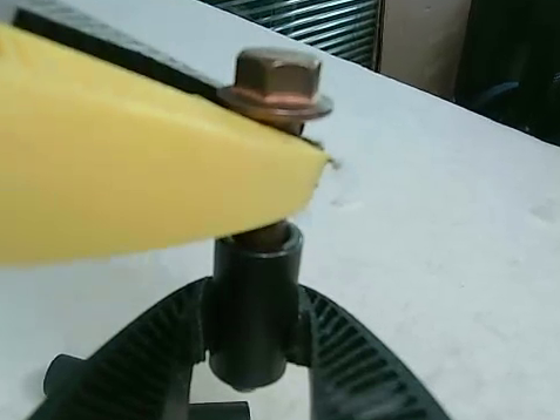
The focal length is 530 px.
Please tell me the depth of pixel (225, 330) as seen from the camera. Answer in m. about 0.125 m
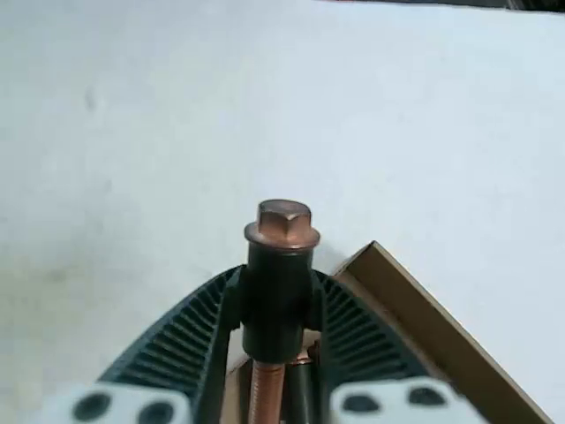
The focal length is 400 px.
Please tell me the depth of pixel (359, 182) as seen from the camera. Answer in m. about 0.308 m
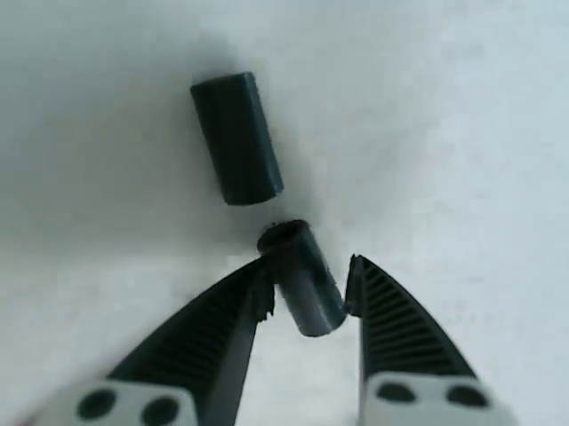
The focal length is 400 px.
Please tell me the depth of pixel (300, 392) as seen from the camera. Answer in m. about 0.157 m
